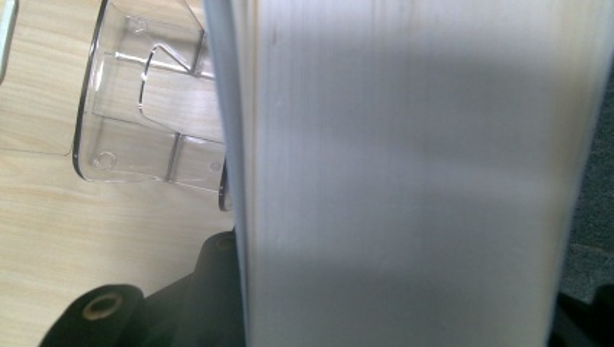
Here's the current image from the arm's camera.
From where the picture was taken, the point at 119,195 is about 28.2 centimetres away.
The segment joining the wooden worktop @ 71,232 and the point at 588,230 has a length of 128.2 centimetres.
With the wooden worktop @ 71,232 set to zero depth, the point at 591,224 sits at 68.0 centimetres.
